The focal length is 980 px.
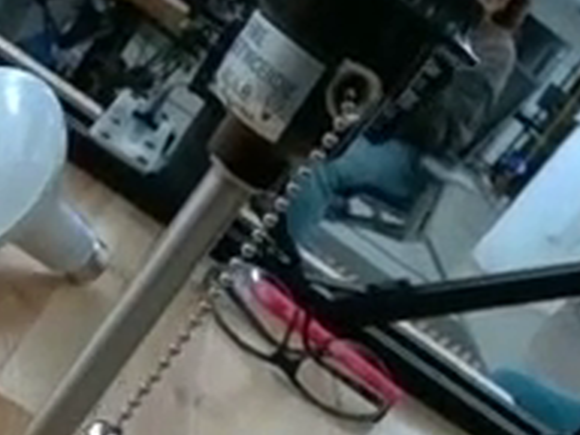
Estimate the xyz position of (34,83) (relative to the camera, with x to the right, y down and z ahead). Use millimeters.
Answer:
(-115, -60, 443)

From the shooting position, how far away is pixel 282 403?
0.55 m

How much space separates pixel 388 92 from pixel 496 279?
0.52 m

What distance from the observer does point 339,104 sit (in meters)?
0.21

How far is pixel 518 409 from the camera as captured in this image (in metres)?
0.78

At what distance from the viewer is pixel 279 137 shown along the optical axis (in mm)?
211

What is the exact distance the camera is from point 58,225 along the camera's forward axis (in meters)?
0.45

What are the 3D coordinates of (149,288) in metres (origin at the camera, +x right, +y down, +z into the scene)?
(-0.034, 0.017, 0.233)

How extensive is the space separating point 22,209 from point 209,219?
208mm

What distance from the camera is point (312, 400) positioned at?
22.84 inches

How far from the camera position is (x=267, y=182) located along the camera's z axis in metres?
0.22

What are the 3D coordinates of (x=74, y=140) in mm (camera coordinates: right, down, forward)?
(-146, -51, 664)

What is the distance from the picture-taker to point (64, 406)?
0.790 feet

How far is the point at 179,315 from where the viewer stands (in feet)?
1.84
